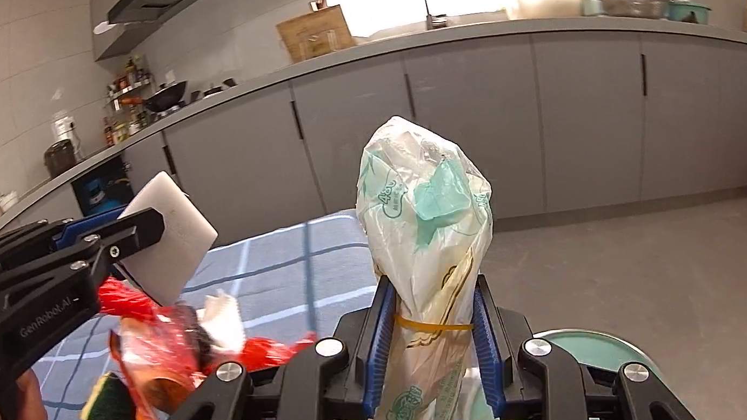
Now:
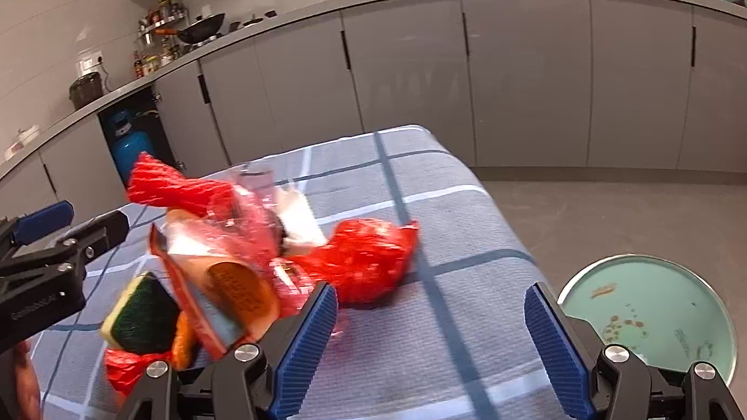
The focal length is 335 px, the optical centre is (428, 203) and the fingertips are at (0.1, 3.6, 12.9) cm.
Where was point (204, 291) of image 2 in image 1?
[150, 396]
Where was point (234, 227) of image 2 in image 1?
[164, 346]
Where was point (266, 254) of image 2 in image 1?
[188, 370]
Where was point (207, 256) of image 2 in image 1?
[146, 371]
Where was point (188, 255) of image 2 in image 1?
[135, 365]
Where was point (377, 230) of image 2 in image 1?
[268, 352]
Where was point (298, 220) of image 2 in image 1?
[224, 327]
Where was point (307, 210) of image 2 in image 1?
[235, 315]
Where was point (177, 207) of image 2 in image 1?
[128, 316]
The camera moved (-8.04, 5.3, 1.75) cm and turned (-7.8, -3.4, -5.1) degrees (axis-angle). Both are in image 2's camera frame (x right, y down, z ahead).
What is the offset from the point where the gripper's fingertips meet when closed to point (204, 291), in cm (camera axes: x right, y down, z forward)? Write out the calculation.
In image 1: (150, 396)
Lens distortion: too large to triangulate
Depth by eye ≈ 15.8 cm
Right of the camera ≈ -13.1 cm
Down from the camera ≈ 5.2 cm
From the fingertips = (right, down, depth) - fingertips = (-13.1, 5.2, 15.8) - (0.1, 3.6, 12.9) = (-13.2, 1.6, 2.9) cm
Is that point where the fingertips would close? no
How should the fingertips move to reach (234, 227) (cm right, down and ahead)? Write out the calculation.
In image 1: (164, 346)
Lens distortion: too large to triangulate
Depth by eye ≈ 19.6 cm
Right of the camera ≈ -13.0 cm
Down from the camera ≈ 1.6 cm
From the fingertips = (right, down, depth) - fingertips = (-13.0, 1.6, 19.6) - (0.1, 3.6, 12.9) = (-13.1, -2.0, 6.7) cm
Is that point where the fingertips would close? no
